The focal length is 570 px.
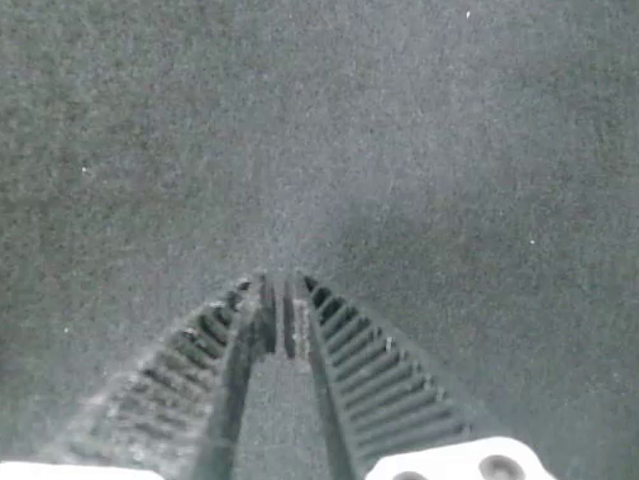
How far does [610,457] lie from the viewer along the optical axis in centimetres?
18.0

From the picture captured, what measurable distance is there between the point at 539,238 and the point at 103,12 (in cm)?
15.6

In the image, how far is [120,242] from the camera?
177 mm

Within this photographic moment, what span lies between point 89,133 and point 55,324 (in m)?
0.059

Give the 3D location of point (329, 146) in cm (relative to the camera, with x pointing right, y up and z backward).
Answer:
(0.3, 2.9, -17.8)

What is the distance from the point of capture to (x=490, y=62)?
184 mm

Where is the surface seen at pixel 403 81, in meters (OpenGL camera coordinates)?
(0.027, 0.051, -0.181)

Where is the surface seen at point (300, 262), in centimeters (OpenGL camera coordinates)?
(-0.6, -0.7, -18.0)

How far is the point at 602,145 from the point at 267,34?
0.375ft

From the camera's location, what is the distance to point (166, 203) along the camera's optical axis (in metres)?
0.174

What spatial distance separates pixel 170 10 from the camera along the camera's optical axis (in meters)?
0.179

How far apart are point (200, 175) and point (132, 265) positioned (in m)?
0.035

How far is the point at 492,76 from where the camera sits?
183 mm

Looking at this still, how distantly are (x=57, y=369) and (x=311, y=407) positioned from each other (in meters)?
0.077

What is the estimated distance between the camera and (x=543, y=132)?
0.599 feet

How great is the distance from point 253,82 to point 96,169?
0.182 feet

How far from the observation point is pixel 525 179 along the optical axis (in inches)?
7.29

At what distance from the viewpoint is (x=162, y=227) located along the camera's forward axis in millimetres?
174
